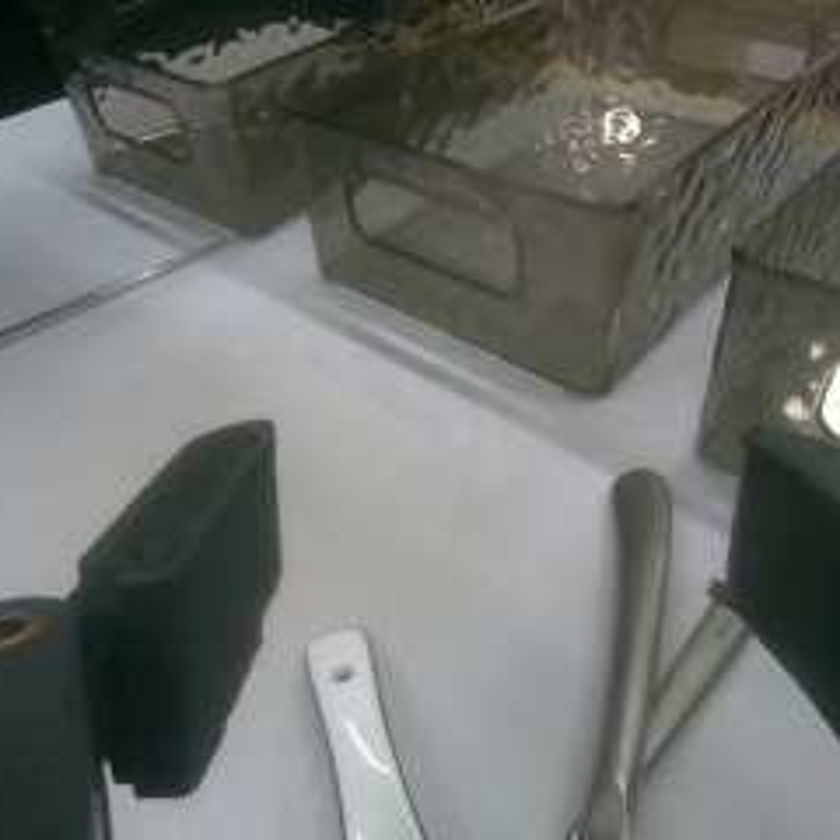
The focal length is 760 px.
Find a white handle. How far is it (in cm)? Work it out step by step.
Position in the image: (348, 726)
Edge pixels: (331, 748), (385, 733)
Apparent size = √((385 − 331)² + (748 − 733)²) = 56 px
True size ≈ 1.3 cm
Depth = focal length × true size / apparent size = 760 × 1.3 / 56 = 17.6 cm
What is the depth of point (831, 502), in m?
0.082
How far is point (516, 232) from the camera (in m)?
0.253
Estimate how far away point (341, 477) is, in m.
0.258
